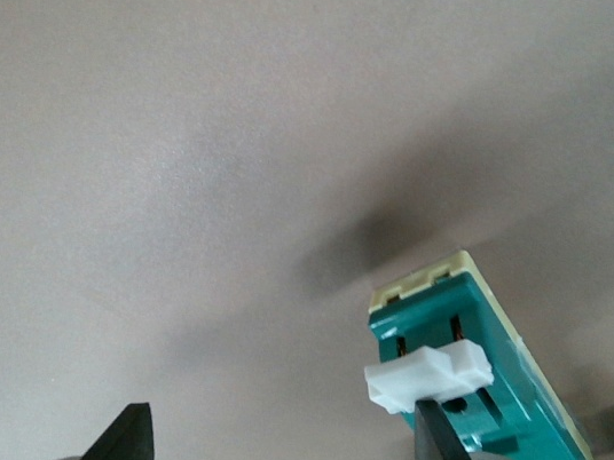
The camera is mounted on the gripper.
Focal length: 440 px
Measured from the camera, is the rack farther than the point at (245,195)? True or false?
not found
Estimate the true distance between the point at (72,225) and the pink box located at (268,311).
not in frame
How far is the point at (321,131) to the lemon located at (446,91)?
can't see any lemon
Tell me the distance from the viewpoint to the point at (537,433).
16.0cm
Work out how far the white lever is from the camera's viewpoint.
14.1cm
